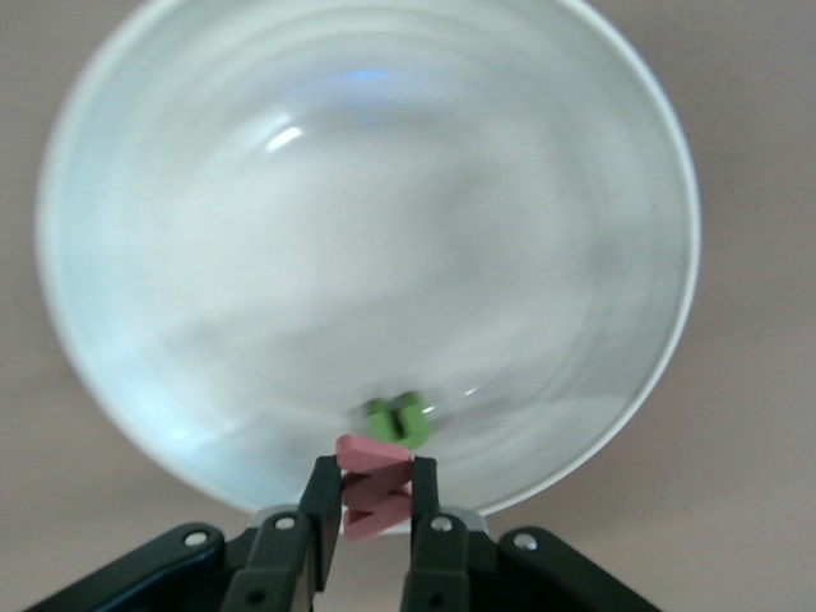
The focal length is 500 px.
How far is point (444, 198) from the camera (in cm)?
16.1
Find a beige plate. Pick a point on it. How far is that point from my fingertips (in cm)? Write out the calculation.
Where the fingertips would meet: pixel (378, 487), depth ≈ 16.4 cm
Beige plate: pixel (191, 255), depth ≈ 16.5 cm
Ahead = object depth − fingertip depth = 16.5 − 16.4 = 0.1 cm
Right of the fingertips ≈ -6.3 cm
Down from the fingertips ≈ -7.7 cm
Total distance = √(ahead² + right² + down²) = √(0.1² + (-6.3)² + (-7.7)²) = 9.9 cm
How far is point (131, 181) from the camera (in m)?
0.15
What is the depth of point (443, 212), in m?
0.16
